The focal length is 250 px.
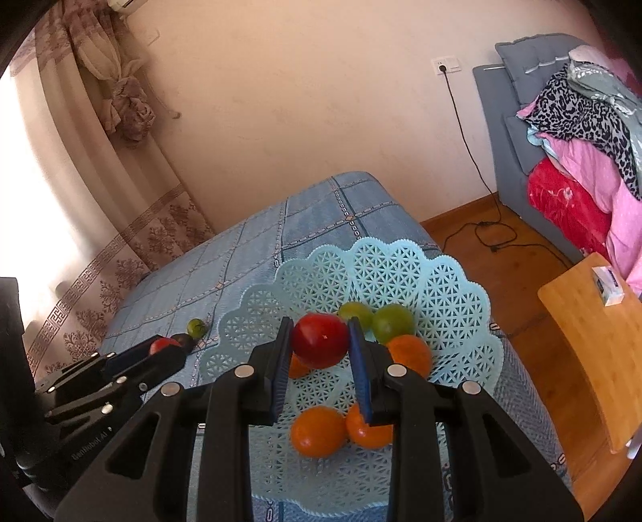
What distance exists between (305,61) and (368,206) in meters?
0.992

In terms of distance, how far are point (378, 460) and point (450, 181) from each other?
1.470 meters

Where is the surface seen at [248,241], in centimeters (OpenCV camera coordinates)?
(-14.8, -4.7, 51.1)

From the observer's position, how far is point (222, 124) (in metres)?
1.020

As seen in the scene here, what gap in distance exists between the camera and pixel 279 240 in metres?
0.420

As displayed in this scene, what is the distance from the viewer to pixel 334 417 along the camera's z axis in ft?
0.422

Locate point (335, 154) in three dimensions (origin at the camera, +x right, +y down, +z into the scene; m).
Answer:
(0.088, -0.542, 1.147)

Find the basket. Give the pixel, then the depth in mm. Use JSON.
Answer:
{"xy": [405, 265], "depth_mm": 201}

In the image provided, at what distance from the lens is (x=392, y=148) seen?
44.57 inches

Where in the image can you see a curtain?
(120, 92)

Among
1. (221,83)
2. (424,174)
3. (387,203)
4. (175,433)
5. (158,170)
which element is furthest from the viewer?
(424,174)

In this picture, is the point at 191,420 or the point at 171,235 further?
the point at 171,235

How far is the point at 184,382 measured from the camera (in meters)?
0.265

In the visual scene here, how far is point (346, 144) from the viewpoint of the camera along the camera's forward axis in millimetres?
1120

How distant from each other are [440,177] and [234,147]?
1.131 metres

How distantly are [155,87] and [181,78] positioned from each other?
0.172 metres

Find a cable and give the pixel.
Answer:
(490, 237)

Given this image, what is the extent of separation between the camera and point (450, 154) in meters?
1.139

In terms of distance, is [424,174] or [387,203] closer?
[387,203]

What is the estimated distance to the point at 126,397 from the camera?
0.083 meters
